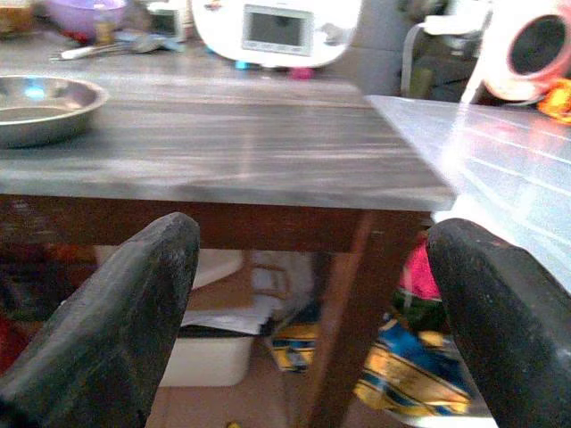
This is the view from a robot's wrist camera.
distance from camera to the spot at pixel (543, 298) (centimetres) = 6
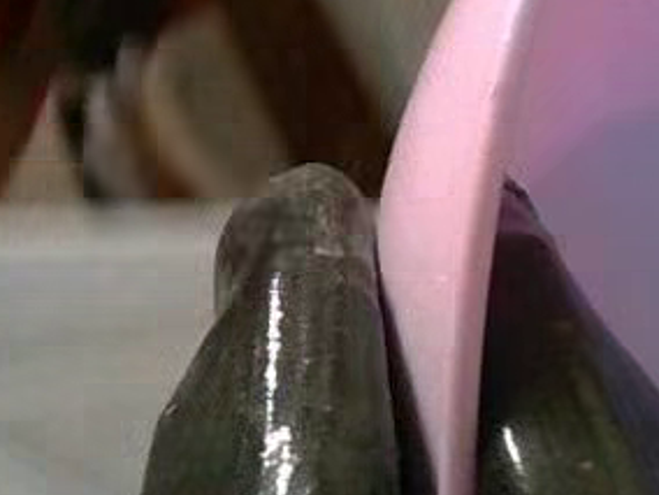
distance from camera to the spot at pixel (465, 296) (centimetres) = 6
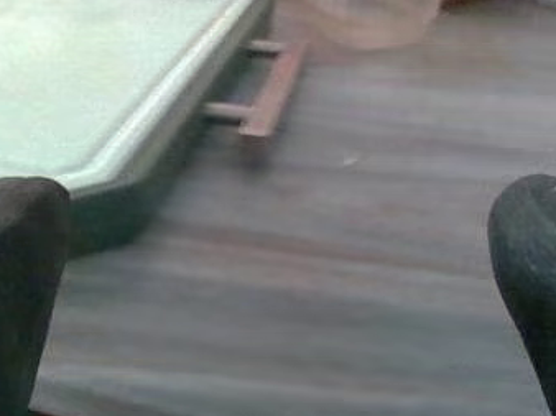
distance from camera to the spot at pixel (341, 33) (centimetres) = 42
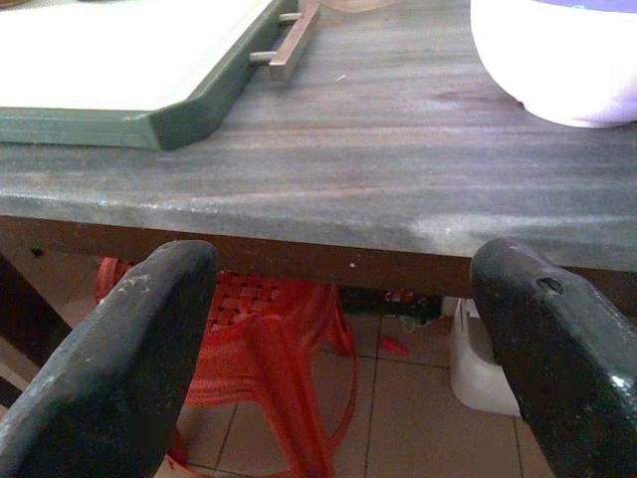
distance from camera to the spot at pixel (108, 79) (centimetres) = 25
